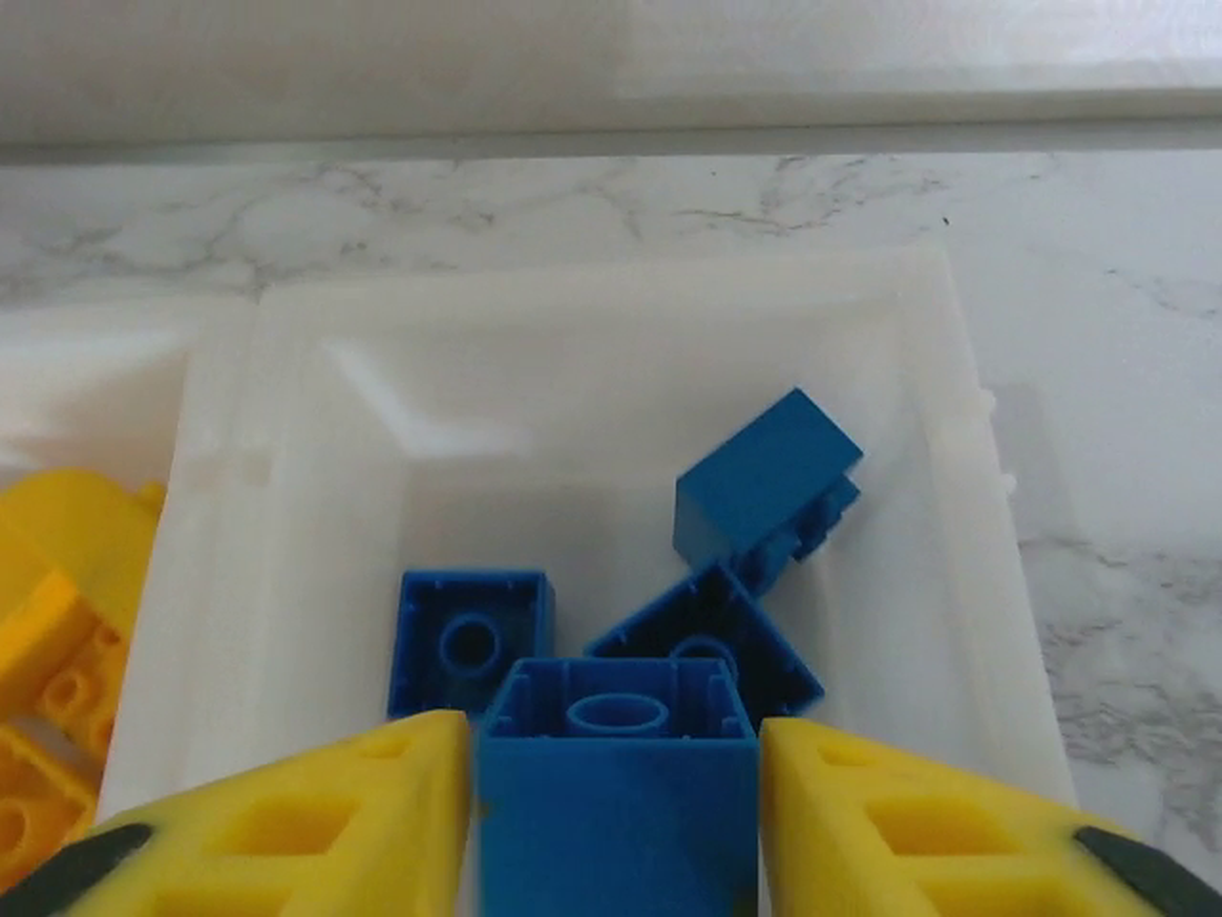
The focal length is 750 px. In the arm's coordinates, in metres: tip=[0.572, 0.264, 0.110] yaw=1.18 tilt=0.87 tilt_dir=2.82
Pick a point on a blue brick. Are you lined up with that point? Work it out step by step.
Blue brick: pixel (615, 717)
Going straight down, the gripper lands at: (615, 755)
Offset right in the image ≈ -0.001 m
Offset up in the image ≈ 0.006 m
Image right, in the arm's axes = (cos(yaw), sin(yaw)) = (cos(1.18), sin(1.18)) = (0.381, 0.925)
Image up, in the arm's axes = (-sin(yaw), cos(yaw)) = (-0.925, 0.381)
Move = offset right * image right + offset up * image up = -0.001 * (0.381, 0.925) + 0.006 * (-0.925, 0.381) = (-0.006, 0.001) m
Goal = tip + move = (0.572, 0.264) + (-0.006, 0.001) = (0.566, 0.265) m
Length of the move = sqrt((-0.006)^2 + 0.001^2) = 0.006 m
Lined up (within 0.02 m)? 0.006 < 0.02, so yes
